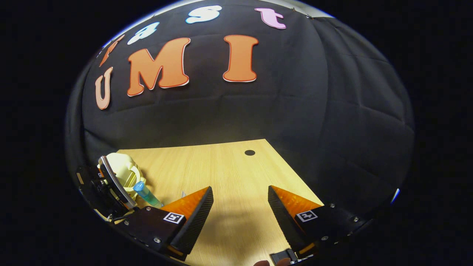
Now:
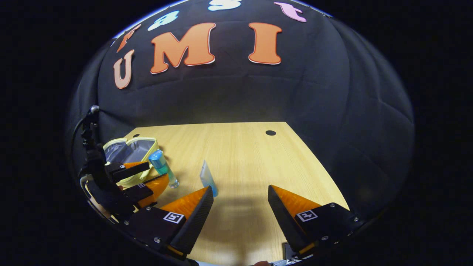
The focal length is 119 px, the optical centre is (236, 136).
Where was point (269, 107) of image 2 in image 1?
[247, 125]
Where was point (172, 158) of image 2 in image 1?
[155, 183]
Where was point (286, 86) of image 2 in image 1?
[263, 103]
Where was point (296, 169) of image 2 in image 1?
hidden
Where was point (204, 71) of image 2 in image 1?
[179, 93]
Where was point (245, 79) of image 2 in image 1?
[220, 100]
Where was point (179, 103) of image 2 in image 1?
[158, 126]
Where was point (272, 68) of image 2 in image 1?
[247, 86]
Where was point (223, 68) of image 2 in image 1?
[198, 89]
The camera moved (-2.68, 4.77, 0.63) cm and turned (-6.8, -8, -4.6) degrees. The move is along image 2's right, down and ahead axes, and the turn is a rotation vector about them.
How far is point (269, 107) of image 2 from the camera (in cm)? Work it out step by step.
Match in image 1: (247, 125)
Lens distortion: too large to triangulate
Depth ~ 62.3 cm
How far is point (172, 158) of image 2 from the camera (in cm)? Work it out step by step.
Match in image 1: (155, 183)
Lens distortion: too large to triangulate
Depth ~ 42.1 cm
